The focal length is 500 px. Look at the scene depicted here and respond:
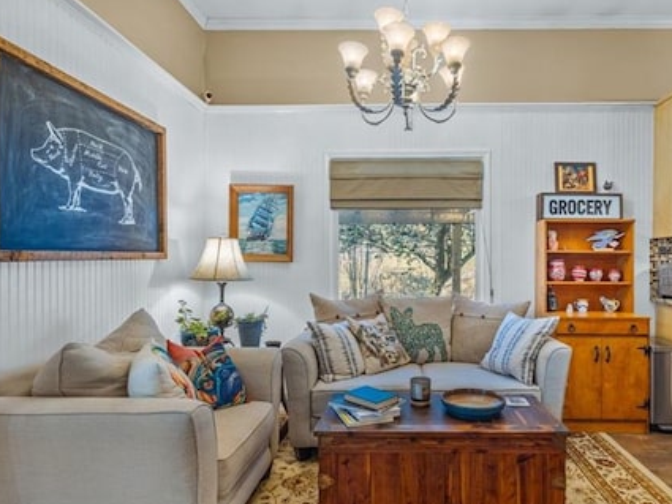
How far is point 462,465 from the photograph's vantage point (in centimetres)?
211

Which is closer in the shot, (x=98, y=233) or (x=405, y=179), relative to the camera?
(x=98, y=233)

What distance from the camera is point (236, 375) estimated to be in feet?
9.11

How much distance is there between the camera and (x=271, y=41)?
14.3 ft

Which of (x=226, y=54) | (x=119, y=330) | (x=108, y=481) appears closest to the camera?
(x=108, y=481)

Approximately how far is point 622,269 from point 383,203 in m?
2.04

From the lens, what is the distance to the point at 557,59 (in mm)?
4032

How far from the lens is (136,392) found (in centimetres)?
208

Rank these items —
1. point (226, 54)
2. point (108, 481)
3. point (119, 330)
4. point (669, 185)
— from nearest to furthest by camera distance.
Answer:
point (108, 481), point (119, 330), point (669, 185), point (226, 54)

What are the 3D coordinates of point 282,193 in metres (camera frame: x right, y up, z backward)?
(-0.43, 0.49, -4.33)

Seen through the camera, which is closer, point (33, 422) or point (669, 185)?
point (33, 422)

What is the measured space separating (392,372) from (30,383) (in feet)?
6.47

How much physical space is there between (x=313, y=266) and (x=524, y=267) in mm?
1775

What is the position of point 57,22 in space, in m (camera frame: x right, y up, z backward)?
(-1.31, 1.09, -2.64)

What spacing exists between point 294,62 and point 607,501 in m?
3.87

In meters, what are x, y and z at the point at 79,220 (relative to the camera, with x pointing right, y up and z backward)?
(-1.26, 0.15, -2.71)

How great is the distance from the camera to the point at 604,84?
3.97 meters

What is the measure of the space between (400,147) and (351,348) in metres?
1.81

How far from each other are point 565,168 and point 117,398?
3591 mm

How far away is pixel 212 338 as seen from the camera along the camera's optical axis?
304 centimetres

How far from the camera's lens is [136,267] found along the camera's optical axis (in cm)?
332

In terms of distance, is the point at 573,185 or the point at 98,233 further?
the point at 573,185

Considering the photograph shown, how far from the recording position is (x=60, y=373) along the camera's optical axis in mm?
2094
